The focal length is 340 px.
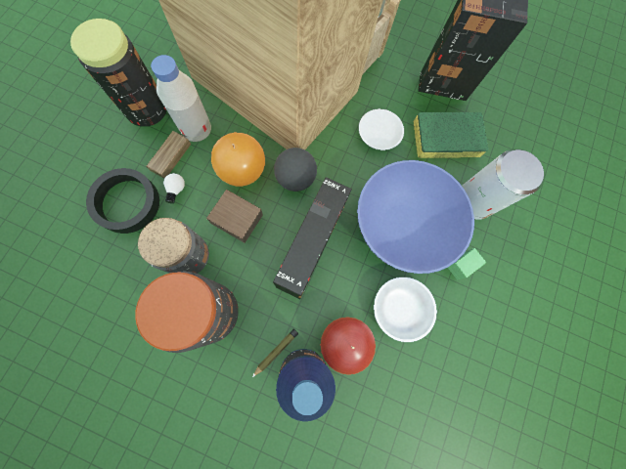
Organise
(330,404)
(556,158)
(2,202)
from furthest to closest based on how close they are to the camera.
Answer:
(556,158), (2,202), (330,404)

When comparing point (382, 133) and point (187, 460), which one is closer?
point (187, 460)

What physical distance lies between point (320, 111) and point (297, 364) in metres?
0.357

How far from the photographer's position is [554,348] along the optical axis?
0.509 meters

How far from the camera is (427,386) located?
0.486 metres

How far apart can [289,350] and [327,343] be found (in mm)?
76

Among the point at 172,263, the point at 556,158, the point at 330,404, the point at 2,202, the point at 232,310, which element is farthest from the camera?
the point at 556,158

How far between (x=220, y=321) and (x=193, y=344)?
4.1 cm

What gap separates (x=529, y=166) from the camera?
44.4 centimetres

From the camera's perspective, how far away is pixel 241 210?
1.647ft

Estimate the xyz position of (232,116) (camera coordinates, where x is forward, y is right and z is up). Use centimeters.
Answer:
(57.4, -13.8, 20.2)

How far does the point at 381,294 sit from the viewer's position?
50.1cm

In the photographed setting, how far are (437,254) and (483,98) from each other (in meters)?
0.321

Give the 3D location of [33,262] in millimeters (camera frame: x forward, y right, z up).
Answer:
(498, -414, -41)

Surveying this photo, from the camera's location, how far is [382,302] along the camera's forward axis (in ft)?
1.657

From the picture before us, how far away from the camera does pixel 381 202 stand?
0.540 metres

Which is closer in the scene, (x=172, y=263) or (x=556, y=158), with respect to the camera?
(x=172, y=263)

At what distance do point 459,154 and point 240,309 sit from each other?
43.7cm

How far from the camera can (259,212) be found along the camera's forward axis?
0.506 m

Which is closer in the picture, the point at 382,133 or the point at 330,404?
the point at 330,404

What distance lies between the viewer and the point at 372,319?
504 mm

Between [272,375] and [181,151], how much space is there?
0.374 meters

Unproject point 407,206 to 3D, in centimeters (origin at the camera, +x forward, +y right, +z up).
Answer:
(54.7, 15.4, 4.5)
